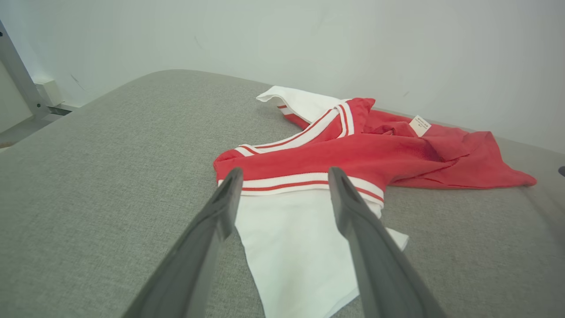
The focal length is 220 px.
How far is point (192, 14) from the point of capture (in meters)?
0.53

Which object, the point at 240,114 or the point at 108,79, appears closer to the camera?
the point at 240,114

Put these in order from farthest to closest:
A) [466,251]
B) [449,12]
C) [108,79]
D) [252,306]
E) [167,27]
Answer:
[108,79]
[167,27]
[449,12]
[466,251]
[252,306]

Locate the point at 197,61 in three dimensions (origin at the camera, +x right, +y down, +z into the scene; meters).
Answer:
(-0.242, -0.302, 0.598)

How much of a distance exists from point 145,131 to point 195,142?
0.225 ft

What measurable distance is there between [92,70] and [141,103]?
571mm

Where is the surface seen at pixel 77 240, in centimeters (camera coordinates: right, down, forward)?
(-16.7, 5.9, 16.6)

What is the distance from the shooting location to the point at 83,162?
0.716 feet

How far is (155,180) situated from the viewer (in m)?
0.21

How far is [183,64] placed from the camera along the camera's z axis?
23.92 inches

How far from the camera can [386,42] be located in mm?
503

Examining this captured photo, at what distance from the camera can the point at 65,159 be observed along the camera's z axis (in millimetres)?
218

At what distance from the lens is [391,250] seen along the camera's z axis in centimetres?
6.4

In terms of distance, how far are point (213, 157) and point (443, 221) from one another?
255mm

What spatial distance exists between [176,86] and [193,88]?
0.100ft

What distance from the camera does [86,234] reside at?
0.557 feet

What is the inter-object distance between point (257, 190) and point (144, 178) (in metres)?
0.11

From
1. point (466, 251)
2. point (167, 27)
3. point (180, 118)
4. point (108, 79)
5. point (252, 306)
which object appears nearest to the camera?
point (252, 306)

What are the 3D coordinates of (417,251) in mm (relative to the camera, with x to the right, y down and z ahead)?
(123, 76, 192)

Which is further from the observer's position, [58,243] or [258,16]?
[258,16]

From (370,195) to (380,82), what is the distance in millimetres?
470

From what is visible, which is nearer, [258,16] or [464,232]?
[464,232]

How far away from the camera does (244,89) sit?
0.40 m
